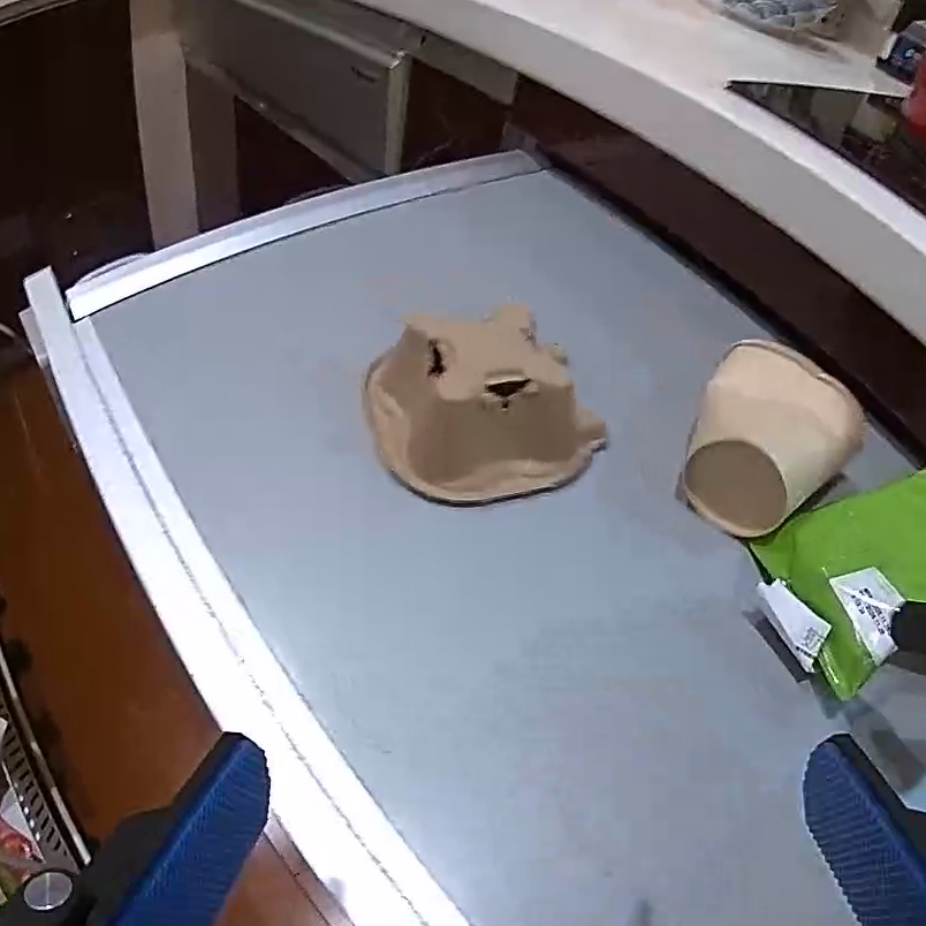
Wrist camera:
How about the paper cup at (x=779, y=424), does it exceed 0.048 m across? (Y/N) Y
From where this photo was taken, how far away is the green bag at (x=894, y=544) (meters)? Tell me briefly. I'd estimate 0.293 m.
What depth would a depth sensor at the camera report for the paper cup at (x=779, y=424) (meters)? Tell me briefly. That's 0.298 m.
